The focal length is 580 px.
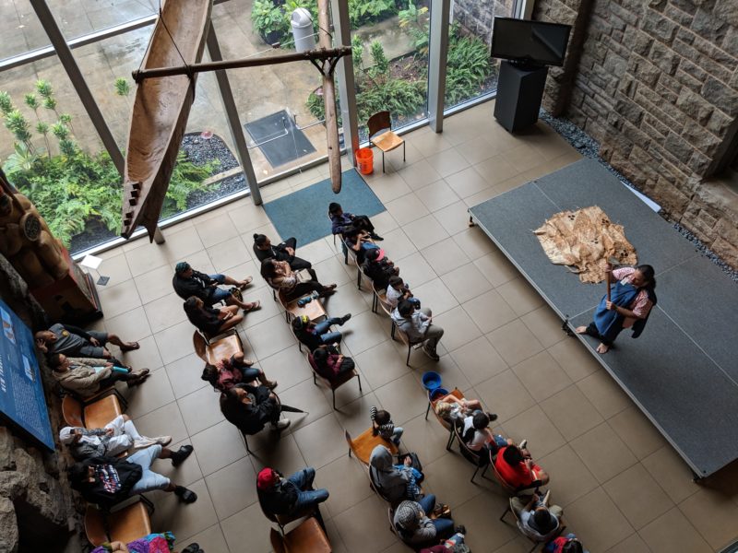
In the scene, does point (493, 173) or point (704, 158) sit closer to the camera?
point (704, 158)

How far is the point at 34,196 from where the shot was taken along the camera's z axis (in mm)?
7000

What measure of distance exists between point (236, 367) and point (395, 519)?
2118mm

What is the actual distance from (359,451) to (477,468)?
115cm

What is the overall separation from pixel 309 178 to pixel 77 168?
9.79ft

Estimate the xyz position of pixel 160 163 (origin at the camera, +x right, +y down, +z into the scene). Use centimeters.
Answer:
(-94, -51, 262)

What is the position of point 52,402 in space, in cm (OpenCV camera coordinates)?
(-307, 122, 563)

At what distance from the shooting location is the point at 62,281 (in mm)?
6441

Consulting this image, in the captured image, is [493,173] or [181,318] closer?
[181,318]

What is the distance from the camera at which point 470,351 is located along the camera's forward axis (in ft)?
20.9

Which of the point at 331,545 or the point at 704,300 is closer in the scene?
the point at 331,545

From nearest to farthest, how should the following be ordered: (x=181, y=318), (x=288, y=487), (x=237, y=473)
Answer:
1. (x=288, y=487)
2. (x=237, y=473)
3. (x=181, y=318)

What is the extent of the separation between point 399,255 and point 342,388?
1962 millimetres

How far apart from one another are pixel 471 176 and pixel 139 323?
4.77 m

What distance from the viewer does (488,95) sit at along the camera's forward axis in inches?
362

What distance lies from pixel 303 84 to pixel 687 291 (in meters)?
5.30

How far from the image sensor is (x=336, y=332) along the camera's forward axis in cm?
639

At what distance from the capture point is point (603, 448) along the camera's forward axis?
18.5ft

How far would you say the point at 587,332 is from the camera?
6.19 metres

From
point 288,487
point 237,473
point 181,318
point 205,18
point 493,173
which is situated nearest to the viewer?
point 205,18

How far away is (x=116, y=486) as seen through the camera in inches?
195

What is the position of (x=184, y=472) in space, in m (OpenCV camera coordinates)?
(-1.82, 1.93, 5.72)

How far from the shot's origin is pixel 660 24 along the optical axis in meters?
6.46
